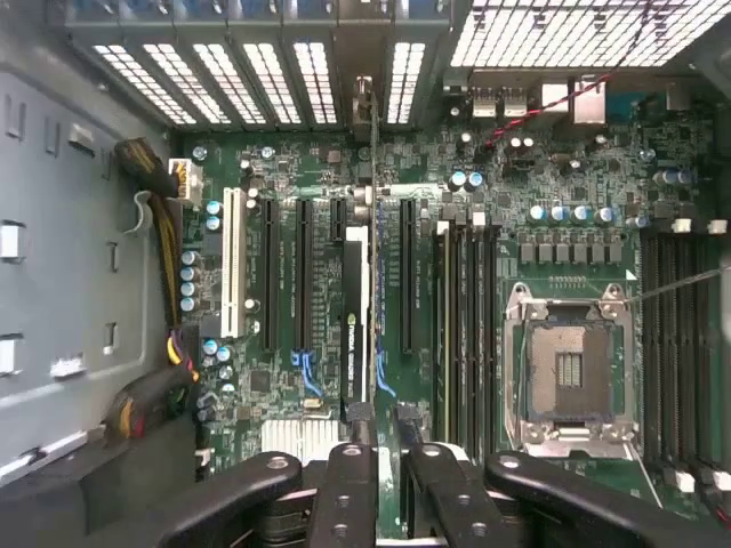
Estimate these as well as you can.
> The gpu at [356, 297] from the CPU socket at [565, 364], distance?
144 millimeters
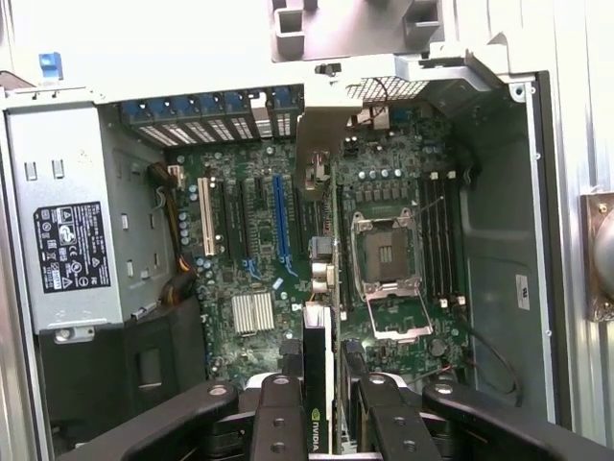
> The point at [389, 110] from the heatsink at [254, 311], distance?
267 millimeters
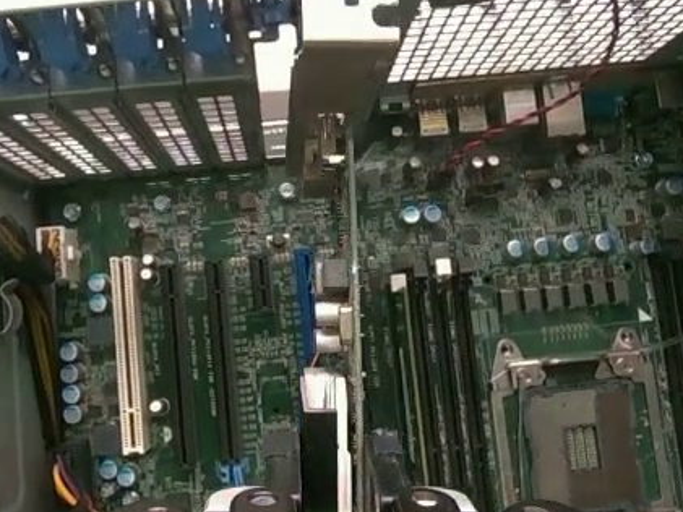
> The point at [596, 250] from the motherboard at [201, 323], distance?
183 millimeters
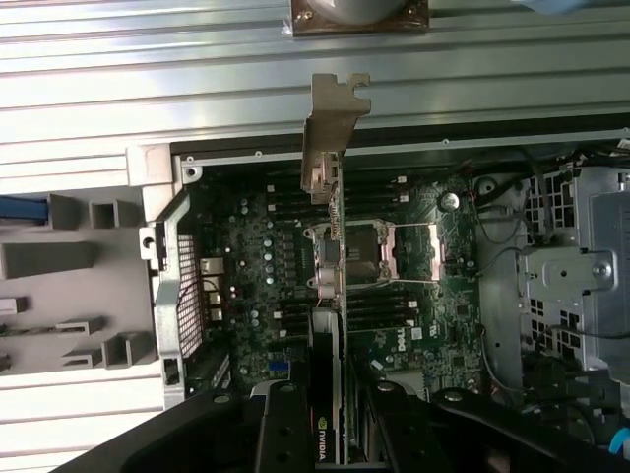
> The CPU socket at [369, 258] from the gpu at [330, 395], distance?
304 millimeters
